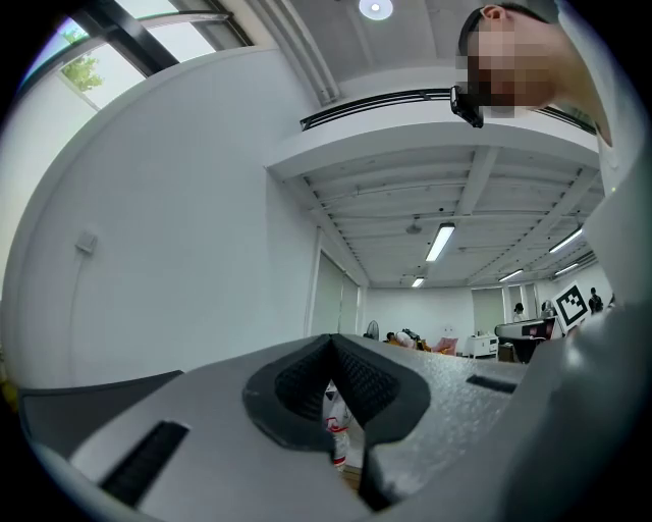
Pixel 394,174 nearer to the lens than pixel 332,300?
Yes
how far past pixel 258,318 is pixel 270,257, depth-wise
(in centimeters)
19
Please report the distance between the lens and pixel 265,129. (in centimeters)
123
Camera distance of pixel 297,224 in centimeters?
177
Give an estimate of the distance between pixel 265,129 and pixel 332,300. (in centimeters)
303
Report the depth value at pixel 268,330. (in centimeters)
123
